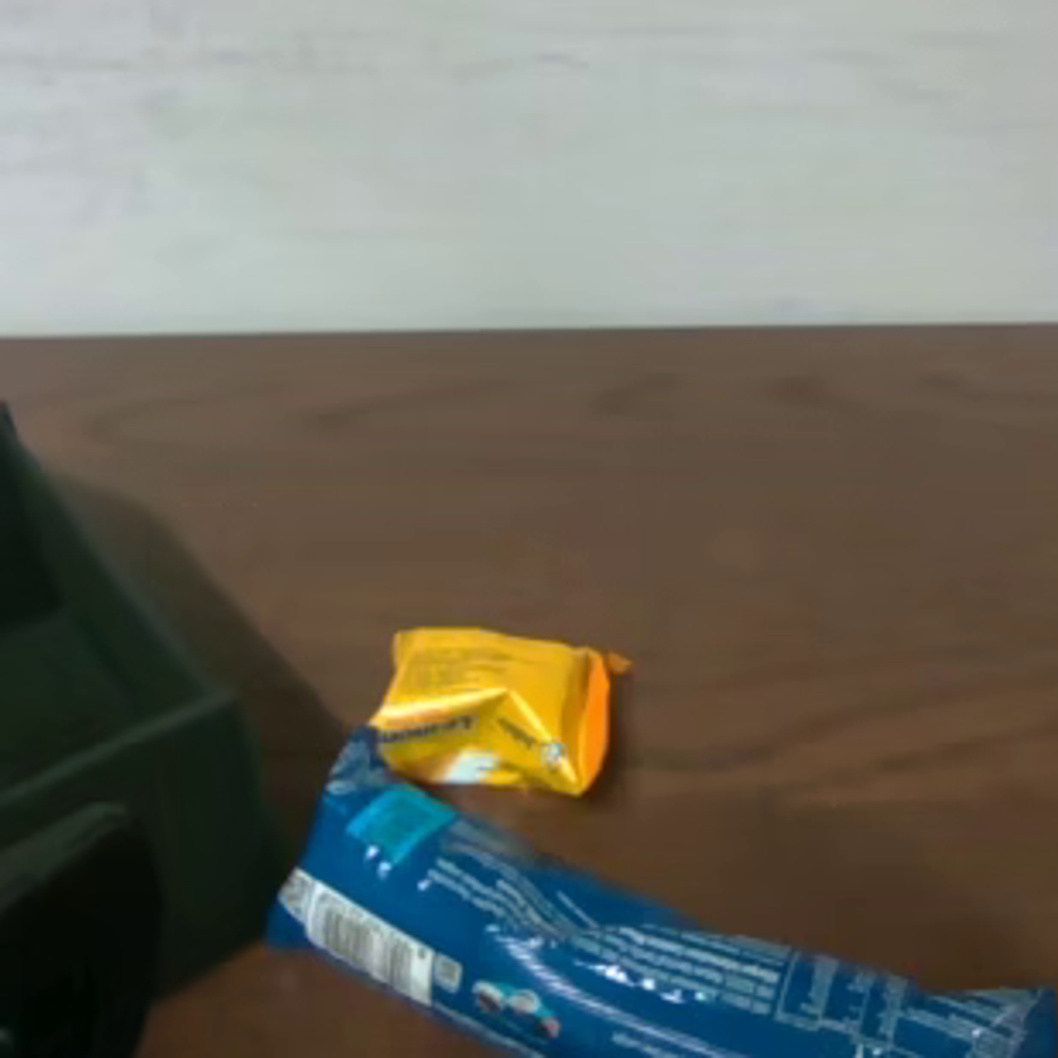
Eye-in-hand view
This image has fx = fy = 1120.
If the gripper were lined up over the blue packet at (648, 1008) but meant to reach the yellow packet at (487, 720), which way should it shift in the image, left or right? left
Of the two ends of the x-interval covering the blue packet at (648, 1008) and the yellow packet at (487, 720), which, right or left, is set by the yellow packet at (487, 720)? left
